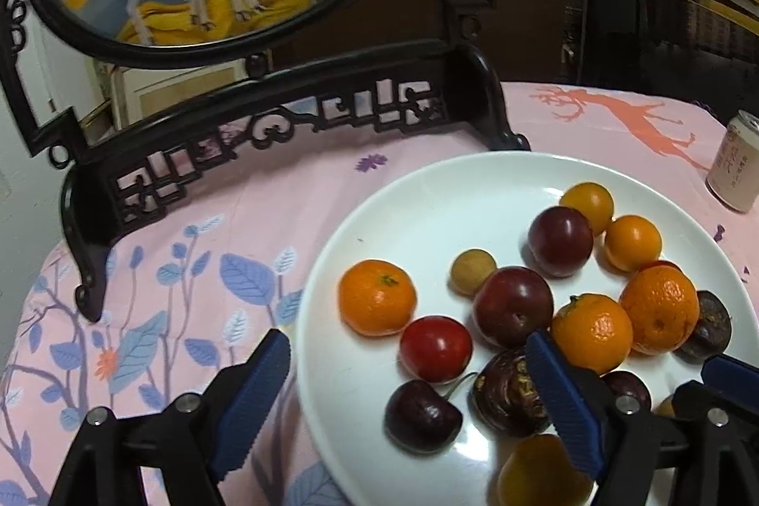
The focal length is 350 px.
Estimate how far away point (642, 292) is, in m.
0.136
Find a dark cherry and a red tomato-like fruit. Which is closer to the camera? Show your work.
Dark cherry: at (422, 417), depth ≈ 11.9 cm
Red tomato-like fruit: at (435, 348), depth ≈ 14.0 cm
Comparison: 11.9 < 14.0
Answer: dark cherry
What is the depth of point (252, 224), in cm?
23.9
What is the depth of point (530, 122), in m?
0.337
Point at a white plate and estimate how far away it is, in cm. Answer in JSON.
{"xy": [406, 195], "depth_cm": 21.7}
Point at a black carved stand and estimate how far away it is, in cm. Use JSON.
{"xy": [270, 127], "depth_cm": 25.6}
